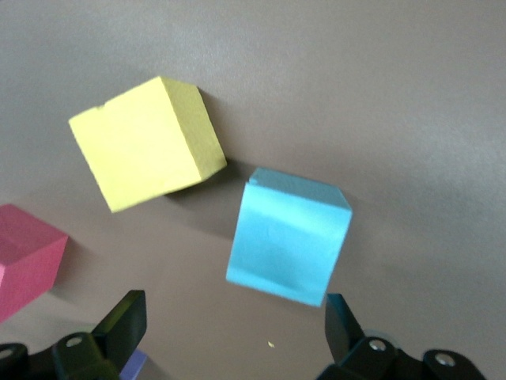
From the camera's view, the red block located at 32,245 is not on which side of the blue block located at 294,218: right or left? right
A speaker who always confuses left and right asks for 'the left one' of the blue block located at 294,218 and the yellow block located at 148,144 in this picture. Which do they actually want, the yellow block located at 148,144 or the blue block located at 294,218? the blue block
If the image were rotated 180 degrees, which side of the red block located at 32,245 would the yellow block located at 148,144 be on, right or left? left
